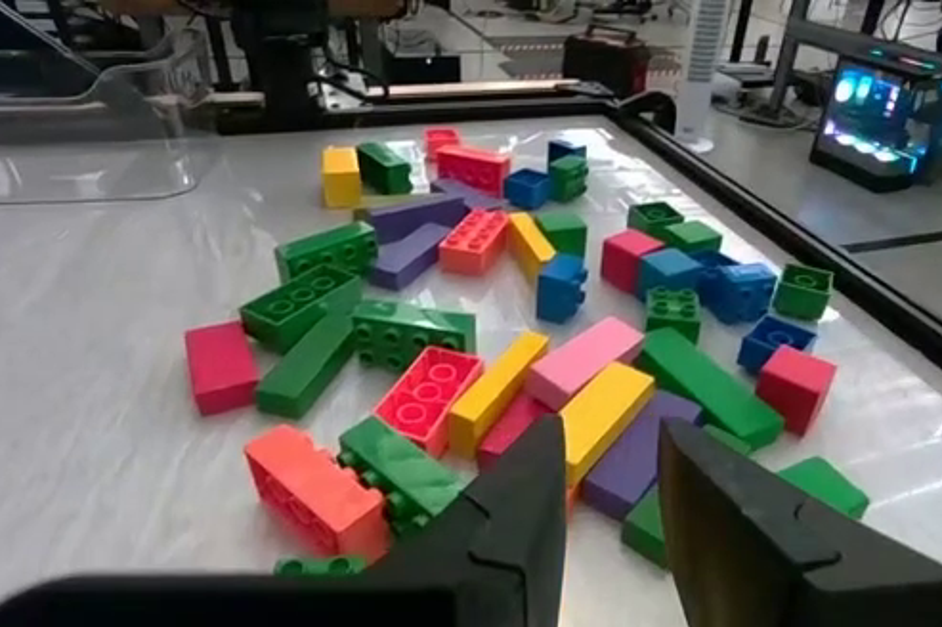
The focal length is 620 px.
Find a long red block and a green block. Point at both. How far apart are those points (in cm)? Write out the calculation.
Long red block: at (310, 490), depth ~ 23.5 cm
Green block: at (285, 312), depth ~ 34.1 cm
Gap in the image plane ~ 9.1 cm
Depth gap = 34.1 - 23.5 = 10.6 cm
Total distance = sqrt(gap in the image plane**2 + depth gap**2) = sqrt(9.1**2 + 10.6**2) = 14.0 cm
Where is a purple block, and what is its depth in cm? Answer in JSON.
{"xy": [621, 478], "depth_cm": 27.1}
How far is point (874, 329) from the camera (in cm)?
39.2
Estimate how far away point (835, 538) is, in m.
0.063
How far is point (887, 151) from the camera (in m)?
2.887
